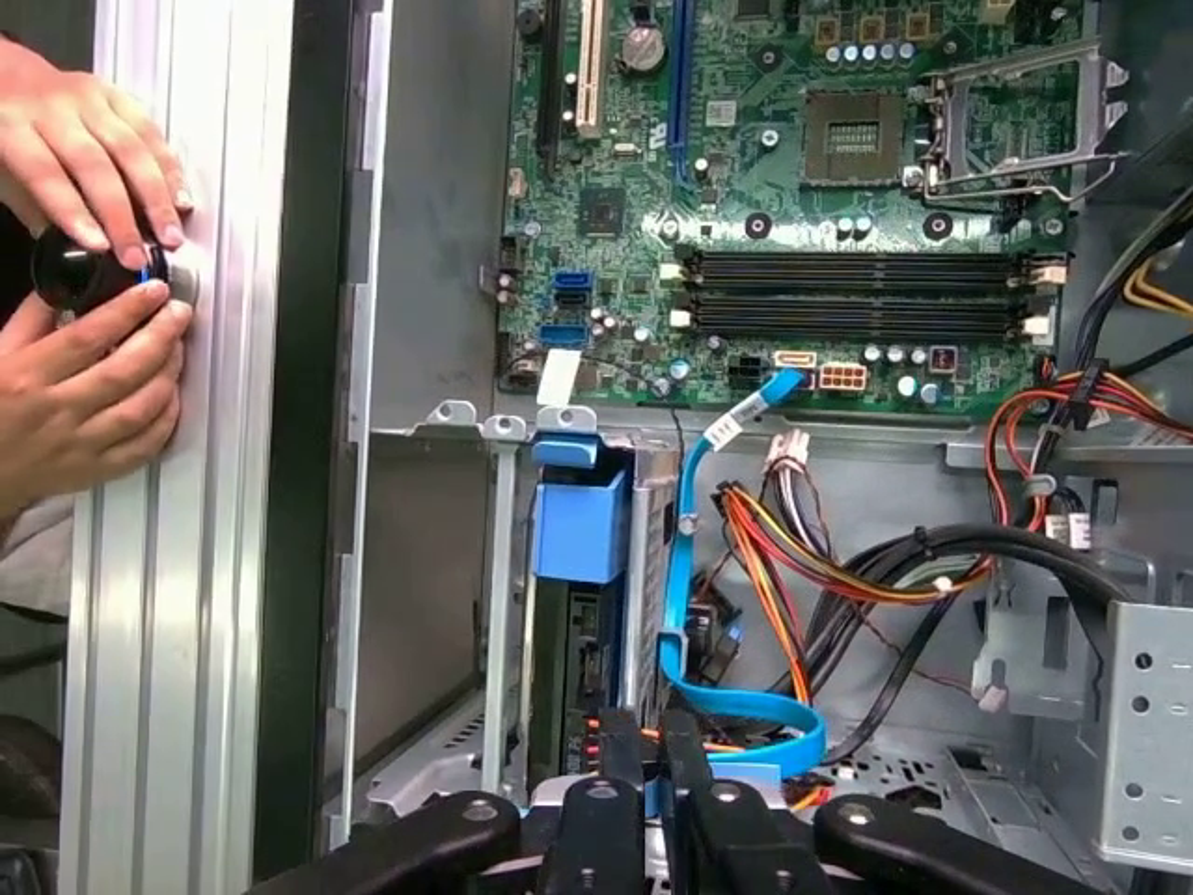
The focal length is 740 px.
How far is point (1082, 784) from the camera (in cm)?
25.8
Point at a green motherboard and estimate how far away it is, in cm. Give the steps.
Position in the image: (722, 222)
Edge pixels: (508, 189), (1068, 213)
Apparent size = √((1068 − 508)² + (213 − 189)²) = 561 px
True size ≈ 24.0 cm
Distance = focal length × true size / apparent size = 740 × 24.0 / 561 = 31.7 cm
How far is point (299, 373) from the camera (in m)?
0.20
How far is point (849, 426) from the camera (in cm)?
32.7
